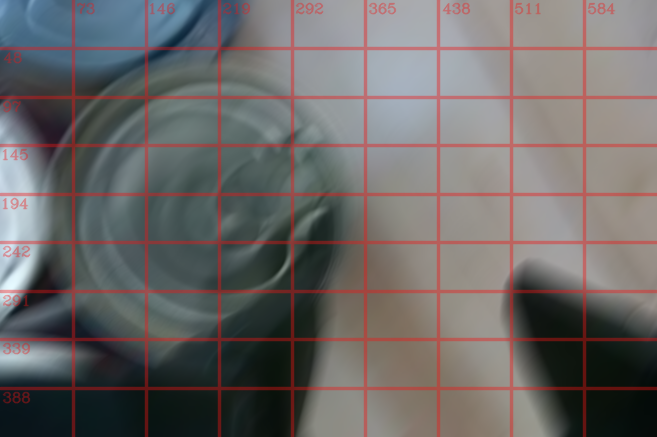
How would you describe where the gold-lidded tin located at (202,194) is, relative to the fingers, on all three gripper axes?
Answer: Getting the fingertips onto the gold-lidded tin located at (202,194) requires moving 63 millimetres left, 20 millimetres up and 17 millimetres forward.
